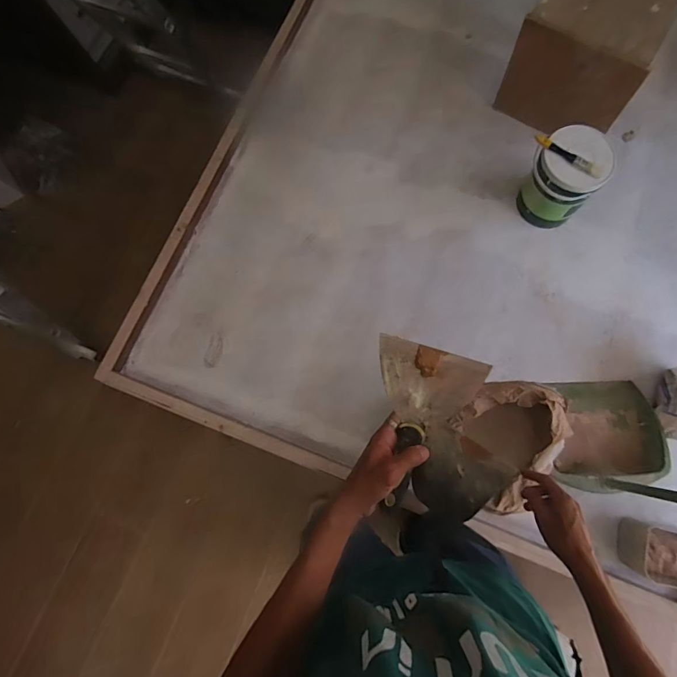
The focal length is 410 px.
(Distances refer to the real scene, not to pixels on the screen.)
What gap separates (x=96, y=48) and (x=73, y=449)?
1556 millimetres

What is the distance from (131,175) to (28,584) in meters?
1.396

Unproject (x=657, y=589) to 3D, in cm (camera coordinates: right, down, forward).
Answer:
(71.4, 55.5, 91.3)

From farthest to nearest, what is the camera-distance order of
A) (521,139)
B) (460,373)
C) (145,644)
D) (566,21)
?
(145,644) → (521,139) → (566,21) → (460,373)

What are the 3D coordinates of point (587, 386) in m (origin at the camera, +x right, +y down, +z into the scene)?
(0.641, 0.119, 1.022)

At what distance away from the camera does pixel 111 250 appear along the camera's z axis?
1552 mm

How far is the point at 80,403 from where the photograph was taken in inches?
57.64

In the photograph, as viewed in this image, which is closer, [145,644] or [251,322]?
[251,322]

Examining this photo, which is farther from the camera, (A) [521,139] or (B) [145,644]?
(B) [145,644]

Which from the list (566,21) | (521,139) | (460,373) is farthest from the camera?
(521,139)

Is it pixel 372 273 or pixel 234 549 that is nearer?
pixel 372 273

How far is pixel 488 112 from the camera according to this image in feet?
3.908

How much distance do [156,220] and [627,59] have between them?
1.620 metres

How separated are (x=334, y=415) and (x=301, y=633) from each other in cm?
62.5

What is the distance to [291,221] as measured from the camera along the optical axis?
43.89 inches

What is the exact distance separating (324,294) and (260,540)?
958 millimetres

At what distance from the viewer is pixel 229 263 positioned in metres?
1.150

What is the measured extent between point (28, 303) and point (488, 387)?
133.5cm

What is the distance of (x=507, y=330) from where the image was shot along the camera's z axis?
1.066 metres

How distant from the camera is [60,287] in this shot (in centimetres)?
147.3

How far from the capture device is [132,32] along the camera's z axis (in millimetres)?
1612

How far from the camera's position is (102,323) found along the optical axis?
1582 millimetres

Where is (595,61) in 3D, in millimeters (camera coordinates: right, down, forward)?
(635, -687, 920)
